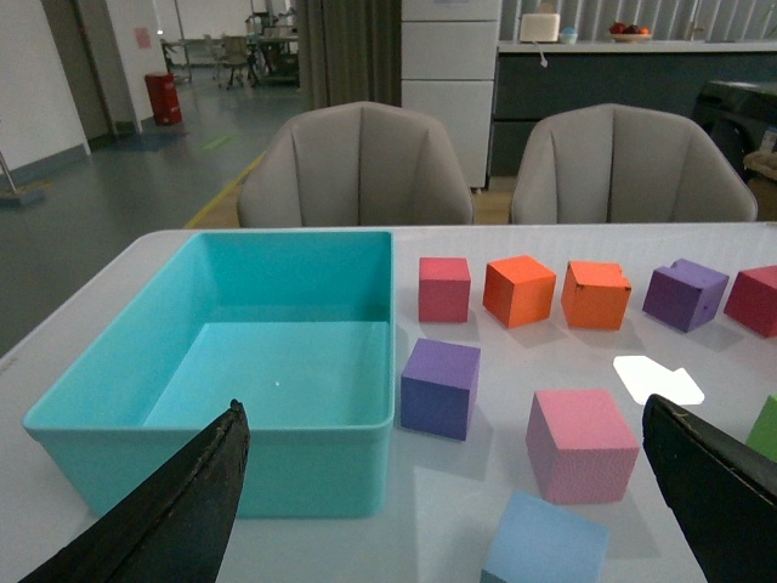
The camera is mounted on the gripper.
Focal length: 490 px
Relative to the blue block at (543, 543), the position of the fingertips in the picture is higher.
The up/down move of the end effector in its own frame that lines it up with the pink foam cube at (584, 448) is 7.4 inches down.
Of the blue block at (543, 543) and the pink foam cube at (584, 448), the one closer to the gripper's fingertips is the blue block.
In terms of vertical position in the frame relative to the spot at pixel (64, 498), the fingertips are further up.
